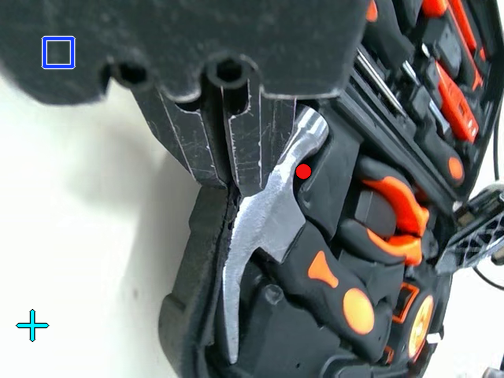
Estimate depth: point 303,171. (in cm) 12.8 centimeters.
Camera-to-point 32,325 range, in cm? 10.8 centimeters.
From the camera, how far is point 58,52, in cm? 4.8 centimeters.
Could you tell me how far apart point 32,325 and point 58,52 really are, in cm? 10.3 centimeters.
